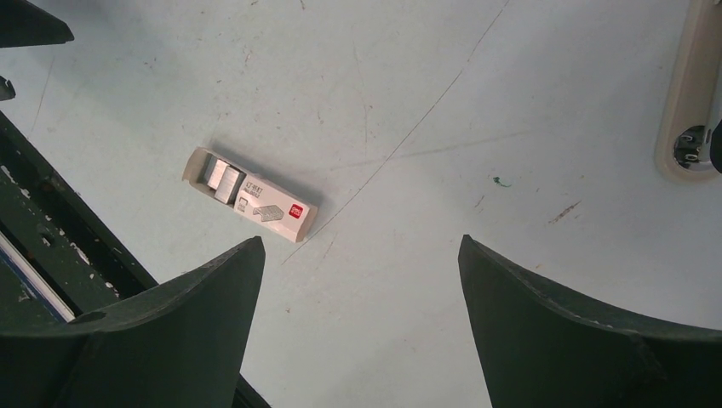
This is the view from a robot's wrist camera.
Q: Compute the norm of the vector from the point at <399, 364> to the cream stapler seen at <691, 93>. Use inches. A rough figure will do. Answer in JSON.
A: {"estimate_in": 10}
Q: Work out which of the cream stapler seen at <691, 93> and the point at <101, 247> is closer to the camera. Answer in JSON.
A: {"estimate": "cream stapler seen at <691, 93>"}
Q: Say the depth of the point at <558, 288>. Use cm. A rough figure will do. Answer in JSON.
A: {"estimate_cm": 9}
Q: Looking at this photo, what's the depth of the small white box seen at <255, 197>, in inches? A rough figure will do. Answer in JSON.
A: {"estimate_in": 10}
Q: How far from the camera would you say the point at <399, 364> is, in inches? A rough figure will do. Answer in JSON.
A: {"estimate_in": 11}
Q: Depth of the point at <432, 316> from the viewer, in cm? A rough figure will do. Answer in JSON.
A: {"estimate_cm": 27}
